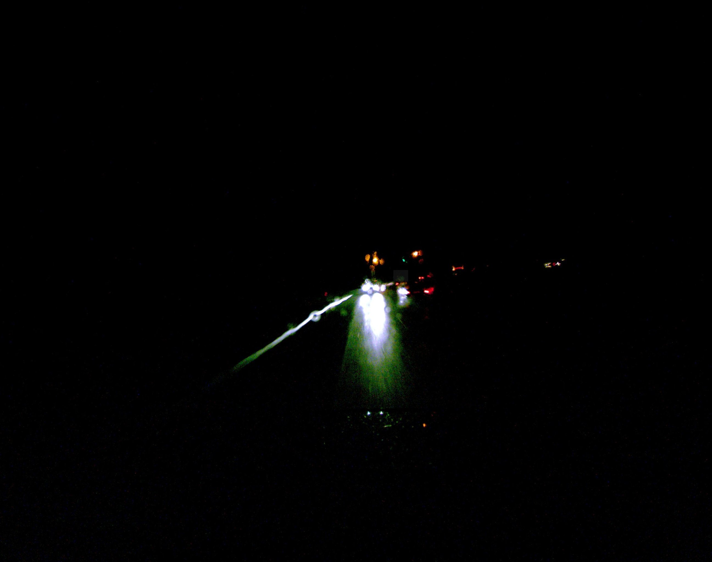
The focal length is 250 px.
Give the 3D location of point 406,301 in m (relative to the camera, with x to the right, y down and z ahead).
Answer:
(3.39, 1.20, 17.35)

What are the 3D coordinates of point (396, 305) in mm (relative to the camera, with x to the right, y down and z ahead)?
(2456, 1368, 15576)

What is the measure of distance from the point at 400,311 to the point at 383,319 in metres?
2.57

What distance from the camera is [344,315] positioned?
1280 centimetres

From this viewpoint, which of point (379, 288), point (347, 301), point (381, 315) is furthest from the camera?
point (379, 288)

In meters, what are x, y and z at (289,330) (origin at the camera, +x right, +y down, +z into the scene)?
(-2.22, 1.55, 8.22)

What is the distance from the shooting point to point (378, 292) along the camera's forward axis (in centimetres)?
3120

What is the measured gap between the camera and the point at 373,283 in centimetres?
3318

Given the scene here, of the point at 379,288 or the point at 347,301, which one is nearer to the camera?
the point at 347,301

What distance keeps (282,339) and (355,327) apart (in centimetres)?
295

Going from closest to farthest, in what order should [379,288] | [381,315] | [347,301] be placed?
[381,315] < [347,301] < [379,288]

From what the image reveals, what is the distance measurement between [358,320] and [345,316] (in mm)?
1519

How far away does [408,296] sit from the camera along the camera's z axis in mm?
16488

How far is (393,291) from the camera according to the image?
33995 millimetres

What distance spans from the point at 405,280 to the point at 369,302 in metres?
26.7

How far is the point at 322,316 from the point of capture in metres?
12.5

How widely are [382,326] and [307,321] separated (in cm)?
324

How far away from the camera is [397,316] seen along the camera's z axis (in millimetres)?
11078

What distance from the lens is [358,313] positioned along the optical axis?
12694 mm

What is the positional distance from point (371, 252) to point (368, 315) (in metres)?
68.8

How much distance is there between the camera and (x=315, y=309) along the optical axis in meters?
14.5
